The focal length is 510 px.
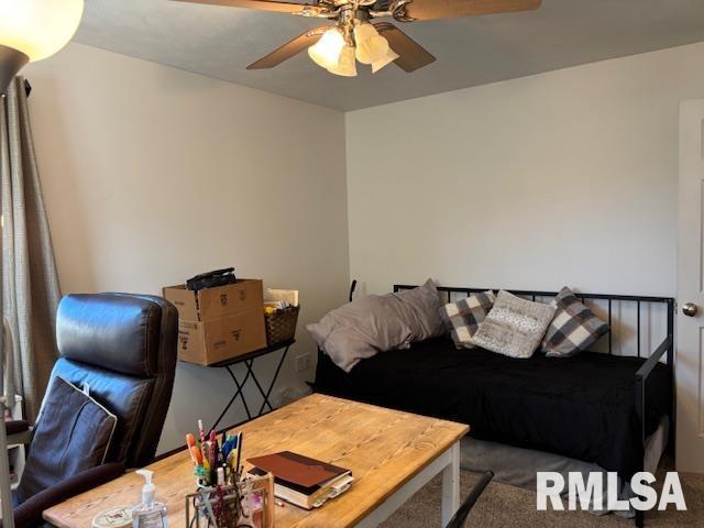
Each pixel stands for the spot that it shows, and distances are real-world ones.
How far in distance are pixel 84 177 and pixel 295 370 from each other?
2.03 metres

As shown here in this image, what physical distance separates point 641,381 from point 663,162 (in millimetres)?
1475

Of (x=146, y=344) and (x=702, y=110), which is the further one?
(x=702, y=110)

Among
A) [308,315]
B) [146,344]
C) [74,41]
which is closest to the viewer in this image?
[146,344]

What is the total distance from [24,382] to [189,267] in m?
1.09

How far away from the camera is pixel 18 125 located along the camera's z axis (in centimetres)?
223

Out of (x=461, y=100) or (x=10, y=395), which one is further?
(x=461, y=100)

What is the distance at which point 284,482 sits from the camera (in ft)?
3.83

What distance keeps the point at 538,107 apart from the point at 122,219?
2.65m

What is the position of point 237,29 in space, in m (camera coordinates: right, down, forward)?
(-0.55, -1.12, 2.44)

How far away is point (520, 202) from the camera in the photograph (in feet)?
11.4

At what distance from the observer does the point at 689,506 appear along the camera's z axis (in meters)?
2.35

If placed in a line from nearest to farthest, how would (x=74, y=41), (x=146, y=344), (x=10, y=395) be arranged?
(x=146, y=344)
(x=10, y=395)
(x=74, y=41)

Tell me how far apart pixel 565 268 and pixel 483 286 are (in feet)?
1.90

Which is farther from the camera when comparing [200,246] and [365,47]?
[200,246]

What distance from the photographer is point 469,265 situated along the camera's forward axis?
3727 mm

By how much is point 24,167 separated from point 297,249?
1.90 meters

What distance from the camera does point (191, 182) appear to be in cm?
308

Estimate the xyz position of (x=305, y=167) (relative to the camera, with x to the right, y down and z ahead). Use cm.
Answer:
(-36, -73, 388)

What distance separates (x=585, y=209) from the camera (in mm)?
3223

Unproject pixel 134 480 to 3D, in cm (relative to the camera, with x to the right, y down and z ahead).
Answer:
(-54, 54, 128)

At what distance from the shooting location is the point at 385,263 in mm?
4168

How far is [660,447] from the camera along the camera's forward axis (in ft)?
8.62
